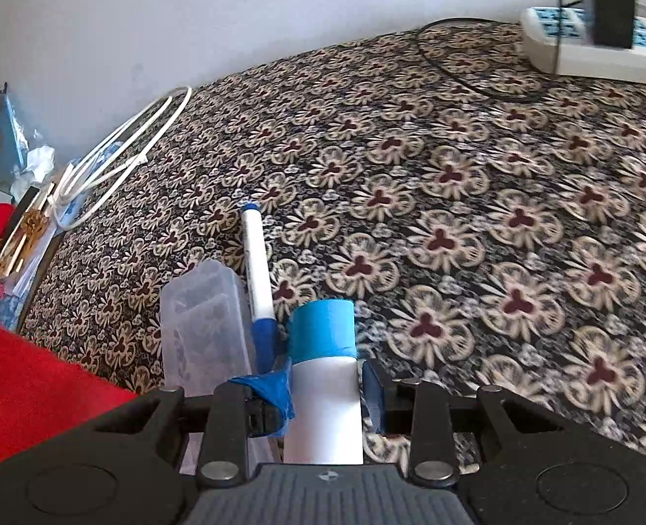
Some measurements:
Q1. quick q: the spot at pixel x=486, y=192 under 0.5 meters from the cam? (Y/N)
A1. Y.

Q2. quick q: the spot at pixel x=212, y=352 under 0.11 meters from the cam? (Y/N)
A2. N.

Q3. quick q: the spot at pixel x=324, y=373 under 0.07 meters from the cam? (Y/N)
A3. N.

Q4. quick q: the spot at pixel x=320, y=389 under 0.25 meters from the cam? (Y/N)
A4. Y.

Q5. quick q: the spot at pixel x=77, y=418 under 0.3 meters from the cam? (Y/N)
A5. Y.

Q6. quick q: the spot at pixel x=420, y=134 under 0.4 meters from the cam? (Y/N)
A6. Y.

